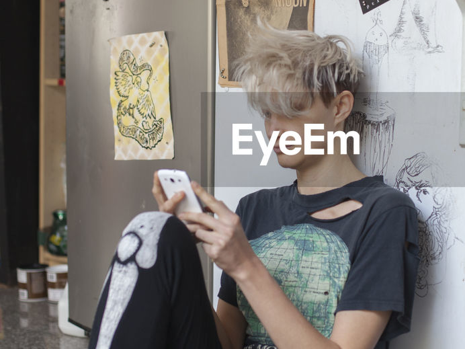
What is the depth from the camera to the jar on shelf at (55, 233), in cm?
331.4
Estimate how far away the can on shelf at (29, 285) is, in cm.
318.4
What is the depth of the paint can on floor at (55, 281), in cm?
312.9
